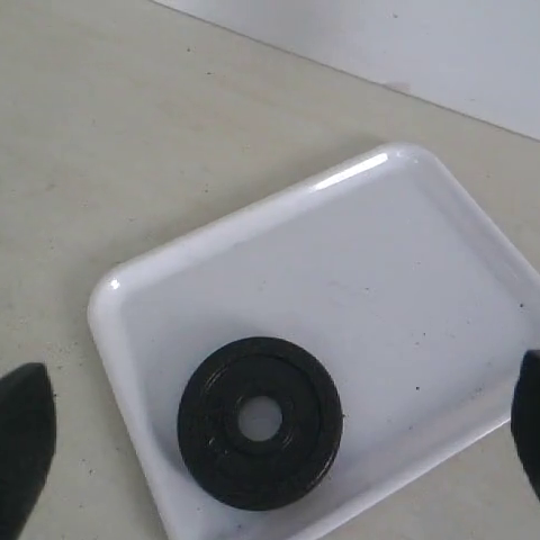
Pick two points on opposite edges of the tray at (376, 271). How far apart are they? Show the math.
Physical size ≈ 27.4 cm
Edge pixels: (132, 441), (526, 259)
Size in the image = √((526 - 132)² + (441 - 259)²) = 434 px
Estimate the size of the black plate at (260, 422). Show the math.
Physical size ≈ 9.6 cm
Edge pixels: (260, 338), (260, 510)
Size in the image = 510 - 338 = 172 px
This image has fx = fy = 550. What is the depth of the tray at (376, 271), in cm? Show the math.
Depth = focal length · physical size / size in the image = 550 · 27.4 / 434 = 34.7 cm
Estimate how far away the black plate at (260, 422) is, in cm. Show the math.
Depth = focal length · physical size / size in the image = 550 · 9.6 / 172 = 30.7 cm
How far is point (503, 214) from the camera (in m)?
0.41
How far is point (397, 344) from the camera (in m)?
0.35
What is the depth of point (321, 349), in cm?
35.4
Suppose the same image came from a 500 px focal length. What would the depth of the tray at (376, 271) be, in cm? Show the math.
Depth = focal length · physical size / size in the image = 500 · 27.4 / 434 = 31.6 cm
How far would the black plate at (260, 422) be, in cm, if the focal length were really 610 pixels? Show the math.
Depth = focal length · physical size / size in the image = 610 · 9.6 / 172 = 34.0 cm
